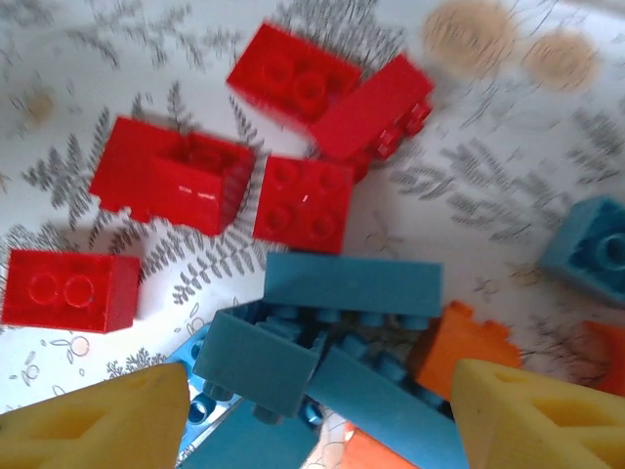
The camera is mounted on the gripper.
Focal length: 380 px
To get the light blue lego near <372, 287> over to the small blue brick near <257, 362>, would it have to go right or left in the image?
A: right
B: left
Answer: B
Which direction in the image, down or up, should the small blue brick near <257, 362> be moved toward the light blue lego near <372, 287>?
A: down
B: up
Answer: B
